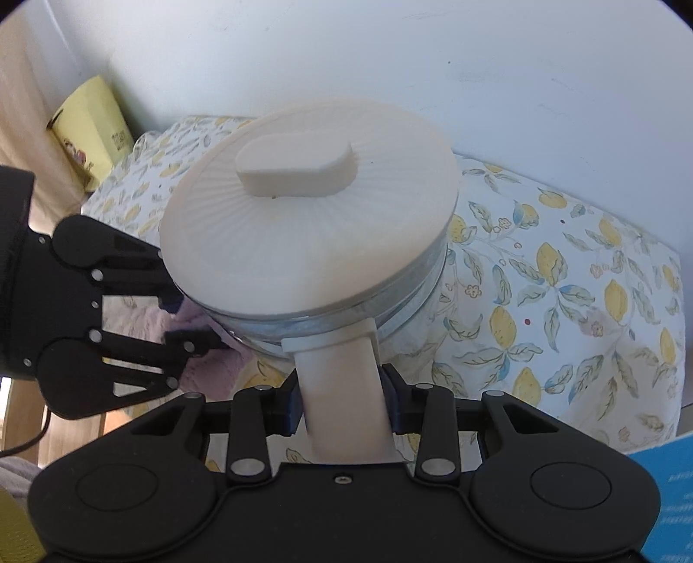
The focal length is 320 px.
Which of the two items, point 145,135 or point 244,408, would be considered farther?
point 145,135

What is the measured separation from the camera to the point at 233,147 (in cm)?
15.0

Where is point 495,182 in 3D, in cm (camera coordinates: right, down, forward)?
(19.0, -14.6, 34.8)

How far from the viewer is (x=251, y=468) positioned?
5.8cm

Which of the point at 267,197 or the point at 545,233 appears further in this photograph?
the point at 545,233

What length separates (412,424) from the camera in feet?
0.31

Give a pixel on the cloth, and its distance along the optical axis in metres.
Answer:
[208,373], 0.208 metres

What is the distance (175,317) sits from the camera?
0.20m

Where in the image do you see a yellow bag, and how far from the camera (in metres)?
(91,130), 0.574 metres

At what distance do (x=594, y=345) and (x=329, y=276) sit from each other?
0.29 meters

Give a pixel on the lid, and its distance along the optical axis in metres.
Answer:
(303,230), 0.111 metres

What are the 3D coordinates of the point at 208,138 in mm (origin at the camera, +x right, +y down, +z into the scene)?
(-253, -310, 523)

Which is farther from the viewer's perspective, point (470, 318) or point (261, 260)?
point (470, 318)

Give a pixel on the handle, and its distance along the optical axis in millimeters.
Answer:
(338,364), 106 millimeters

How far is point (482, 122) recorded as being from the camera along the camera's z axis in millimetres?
330

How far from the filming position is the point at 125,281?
0.544 feet

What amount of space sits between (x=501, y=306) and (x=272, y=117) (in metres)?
0.25

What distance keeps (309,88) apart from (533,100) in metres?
0.32

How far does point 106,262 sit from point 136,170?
1.724 feet

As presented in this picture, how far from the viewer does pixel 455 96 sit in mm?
319

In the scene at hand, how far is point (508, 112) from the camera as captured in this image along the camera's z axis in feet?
0.97
